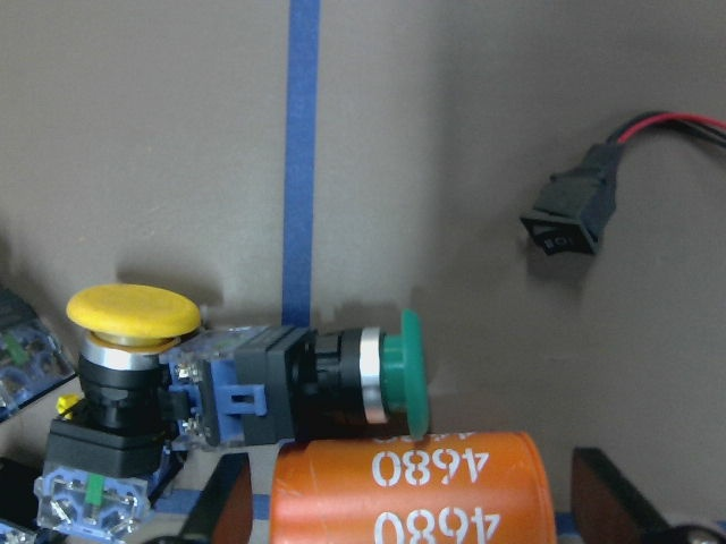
[request] What's the vertical misalignment between the gripper heading and the yellow button @ (129, 314), seen in the wrist cam? I need it in centimeters. Round it.
[reply] up by 5 centimeters
[request] The yellow button @ (129, 314) is on the left or the right of the end effector?
[reply] left
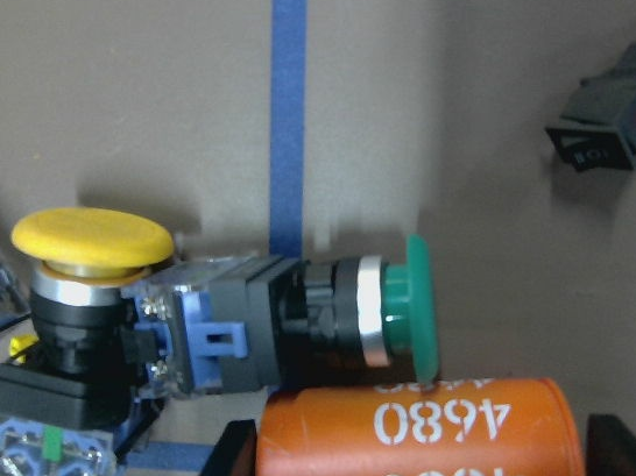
[request] What's the vertical misalignment between the gripper heading and the yellow button @ (84, 239), seen in the wrist cam? I need it in centimeters. Round it.
[reply] up by 6 centimeters
[request] The yellow button @ (84, 239) is on the left or the right of the end effector?
[reply] left
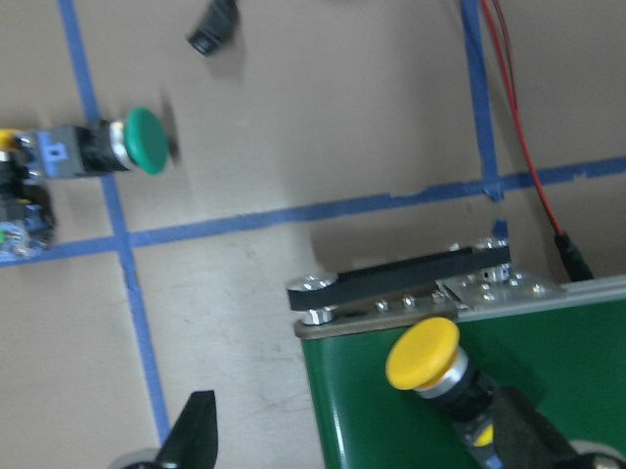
[request] What's the vertical misalignment between the gripper heading and the green button @ (144, 134), seen in the wrist cam? I need it in centimeters. Round it.
[reply] up by 10 centimeters
[request] The green button @ (144, 134) is on the left or the right of the end effector?
[reply] left
